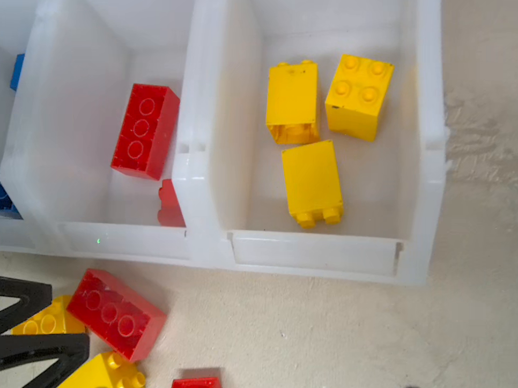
- If this image were projected onto a thin translucent screen, which side of the yellow square brick at column 361, row 82 would the red oblong lego at column 118, row 314 seem to be on, right or left, to someone standing beside the projector?
- Left
- If the yellow square brick at column 361, row 82 were pushed toward the right edge of the photo, would it get horizontally farther from the red oblong lego at column 118, row 314?
- Yes
- Which of the red oblong lego at column 118, row 314 or the yellow square brick at column 361, row 82 leaves more empty space between itself and the top of the image?
- The red oblong lego
